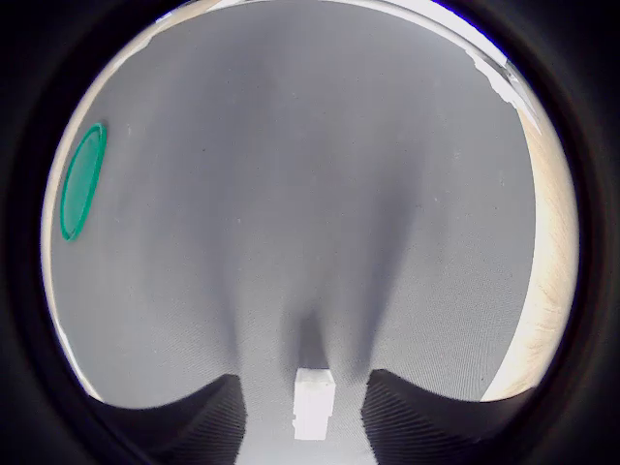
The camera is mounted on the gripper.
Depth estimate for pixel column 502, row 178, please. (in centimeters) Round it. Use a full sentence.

From the lens, pixel column 502, row 178 is about 9 centimeters away.

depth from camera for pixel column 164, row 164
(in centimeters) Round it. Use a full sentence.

The distance from the camera to pixel column 164, row 164 is 9 centimeters.

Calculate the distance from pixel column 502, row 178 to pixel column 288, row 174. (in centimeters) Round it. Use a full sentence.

Taking depth into account, pixel column 502, row 178 and pixel column 288, row 174 are 10 centimeters apart.

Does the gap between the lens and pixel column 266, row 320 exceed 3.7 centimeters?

Yes

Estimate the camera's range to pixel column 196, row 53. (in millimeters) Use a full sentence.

Pixel column 196, row 53 sits 96 millimeters from the camera.

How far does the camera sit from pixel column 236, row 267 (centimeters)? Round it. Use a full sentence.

Along the camera's viewing axis, pixel column 236, row 267 is 9 centimeters out.

